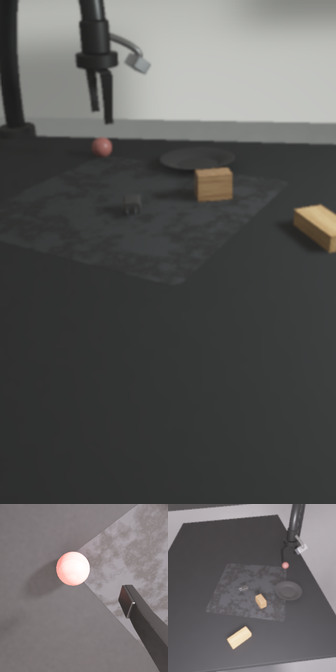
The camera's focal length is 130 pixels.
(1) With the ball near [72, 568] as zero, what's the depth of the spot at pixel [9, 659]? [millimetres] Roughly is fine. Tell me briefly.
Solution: Just about 182 mm.
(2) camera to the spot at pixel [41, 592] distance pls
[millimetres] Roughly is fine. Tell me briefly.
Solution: Depth: 204 mm.
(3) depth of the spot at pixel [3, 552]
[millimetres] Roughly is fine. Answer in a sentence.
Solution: It's roughly 163 mm from the lens.
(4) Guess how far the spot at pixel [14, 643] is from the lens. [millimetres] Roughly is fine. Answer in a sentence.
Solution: That's 284 mm.
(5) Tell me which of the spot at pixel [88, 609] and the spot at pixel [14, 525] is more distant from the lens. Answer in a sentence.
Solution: That's the spot at pixel [88, 609].
